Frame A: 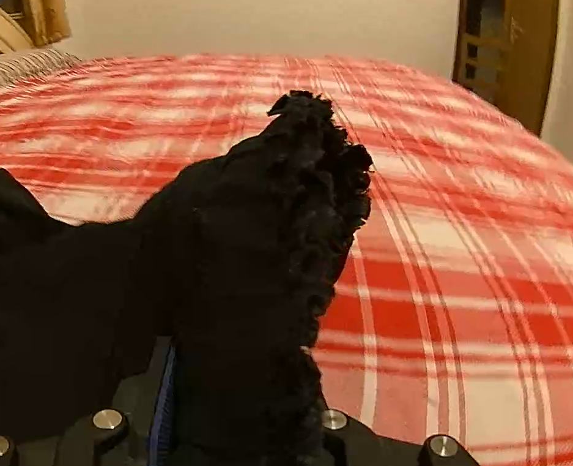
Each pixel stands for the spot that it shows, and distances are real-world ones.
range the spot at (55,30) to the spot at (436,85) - 1.75 m.
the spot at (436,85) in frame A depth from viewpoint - 1.02 m.
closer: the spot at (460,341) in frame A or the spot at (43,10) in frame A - The spot at (460,341) in frame A.
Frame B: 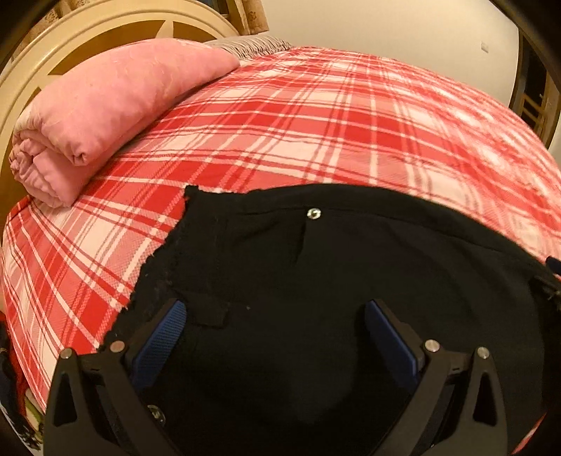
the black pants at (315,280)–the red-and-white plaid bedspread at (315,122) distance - 0.21 m.
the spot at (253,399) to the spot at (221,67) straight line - 0.61 m.
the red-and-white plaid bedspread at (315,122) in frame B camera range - 0.23 m.
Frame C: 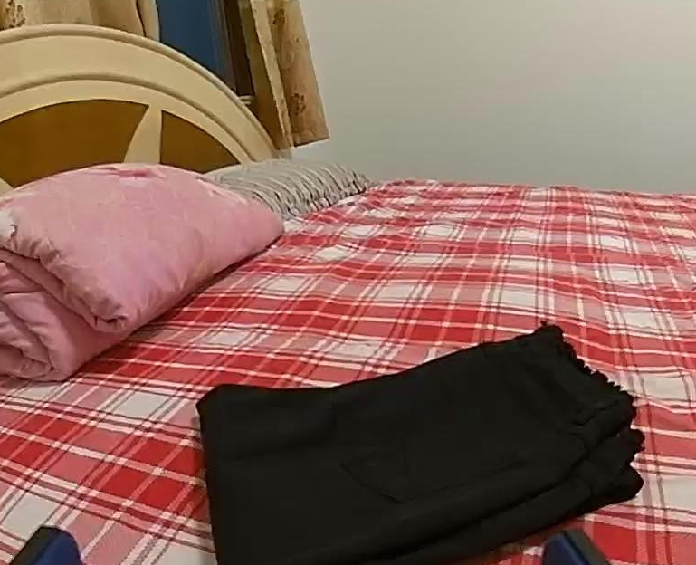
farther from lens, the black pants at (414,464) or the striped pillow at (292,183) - The striped pillow.
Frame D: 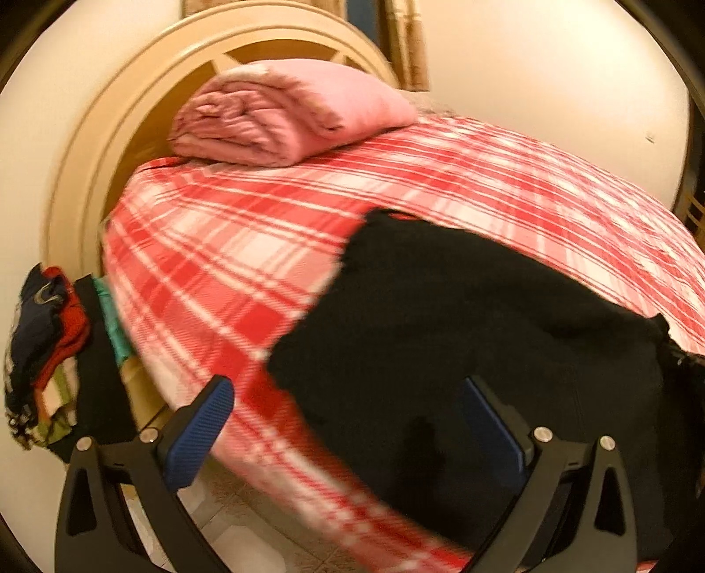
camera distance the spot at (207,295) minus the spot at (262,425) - 0.07 m.
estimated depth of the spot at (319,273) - 0.21 m.
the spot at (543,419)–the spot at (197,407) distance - 0.16 m.
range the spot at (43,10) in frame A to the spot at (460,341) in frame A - 2.08 m.
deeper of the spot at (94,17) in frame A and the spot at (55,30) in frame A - The spot at (94,17) in frame A.
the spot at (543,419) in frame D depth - 0.10 m.
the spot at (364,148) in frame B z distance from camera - 0.20 m.
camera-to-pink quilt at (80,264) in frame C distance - 0.55 m.
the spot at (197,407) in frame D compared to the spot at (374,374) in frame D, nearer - The spot at (197,407) in frame D.
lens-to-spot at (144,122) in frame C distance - 1.29 m.
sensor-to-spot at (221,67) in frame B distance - 0.40 m.
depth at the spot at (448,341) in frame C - 0.59 m.
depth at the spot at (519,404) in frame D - 0.11 m.
